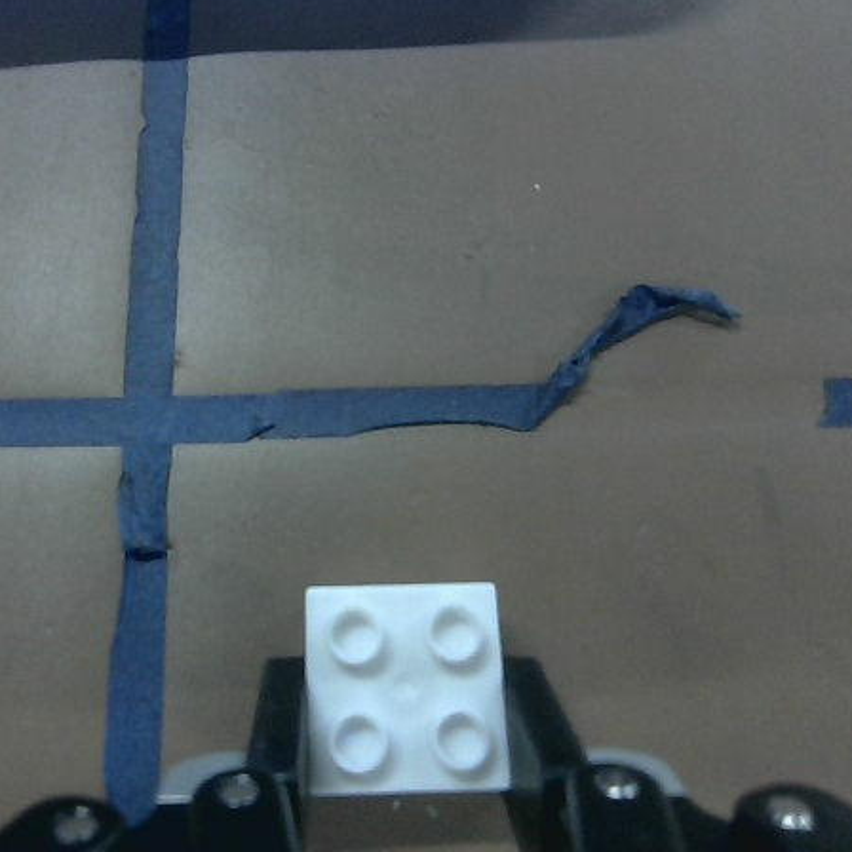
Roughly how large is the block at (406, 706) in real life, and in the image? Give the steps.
Real size ≈ 3.2 cm
Opposite edges: (404, 584), (409, 792)
Apparent size = √((409 − 404)² + (792 − 584)²) = 208 px
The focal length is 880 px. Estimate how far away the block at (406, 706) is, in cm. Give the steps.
Distance from the camera = focal length × real size ÷ apparent size = 880 × 3.2 ÷ 208 = 13.5 cm
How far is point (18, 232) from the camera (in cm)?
19.2
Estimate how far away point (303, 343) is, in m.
0.18
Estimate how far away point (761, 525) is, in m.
0.17
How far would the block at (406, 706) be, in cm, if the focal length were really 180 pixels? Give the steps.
Distance from the camera = focal length × real size ÷ apparent size = 180 × 3.2 ÷ 208 = 2.8 cm
